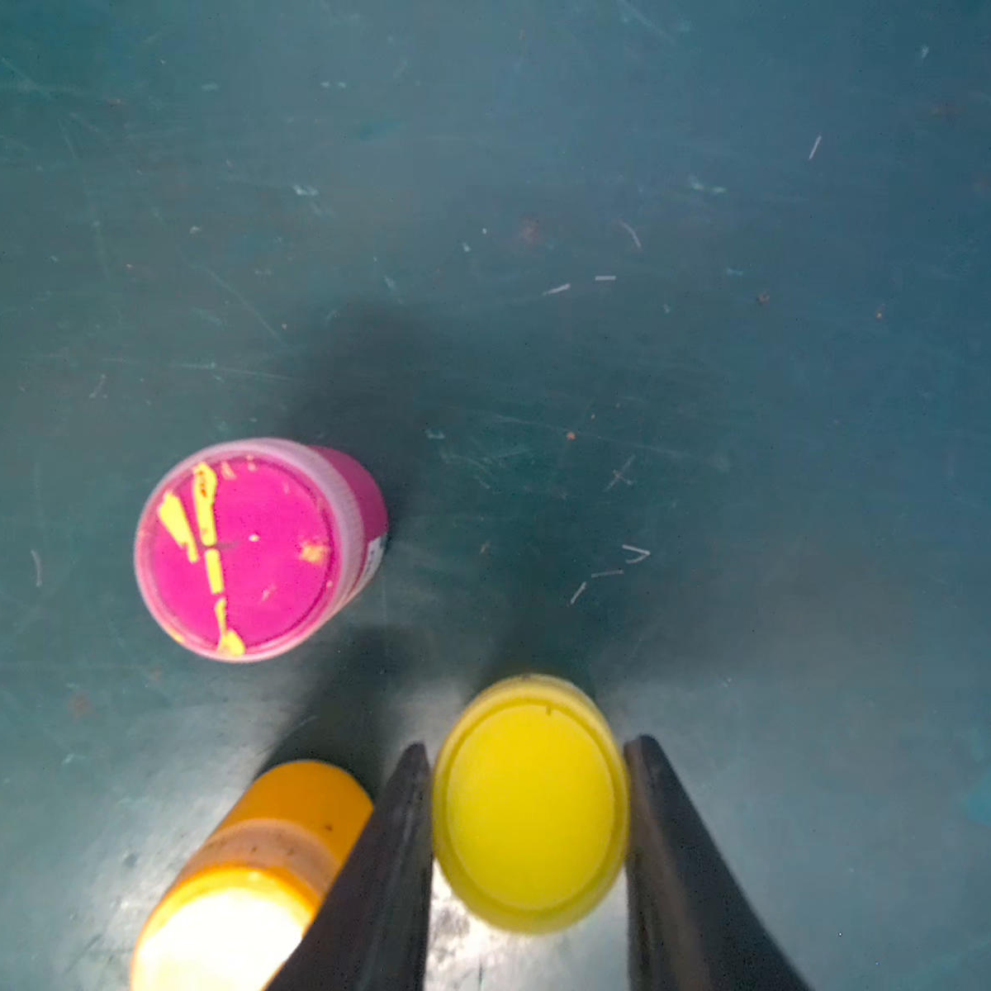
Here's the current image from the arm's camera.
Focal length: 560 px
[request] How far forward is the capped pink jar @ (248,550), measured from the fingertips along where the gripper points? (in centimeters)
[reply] 1.1 cm from the fingertips.
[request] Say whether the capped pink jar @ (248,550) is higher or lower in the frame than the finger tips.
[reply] The capped pink jar @ (248,550) is higher in the frame.
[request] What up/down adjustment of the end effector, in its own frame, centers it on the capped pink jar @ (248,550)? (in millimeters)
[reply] It's 37 mm up.
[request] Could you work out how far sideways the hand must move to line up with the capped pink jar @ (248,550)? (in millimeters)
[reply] It comes to 44 mm to the left.
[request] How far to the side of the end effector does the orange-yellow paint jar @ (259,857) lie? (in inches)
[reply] That's 1.7 in to the left.
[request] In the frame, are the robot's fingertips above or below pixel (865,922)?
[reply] The robot's fingertips appear above pixel (865,922) in the frame.
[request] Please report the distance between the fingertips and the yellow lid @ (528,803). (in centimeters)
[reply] The gap is 0.7 cm.
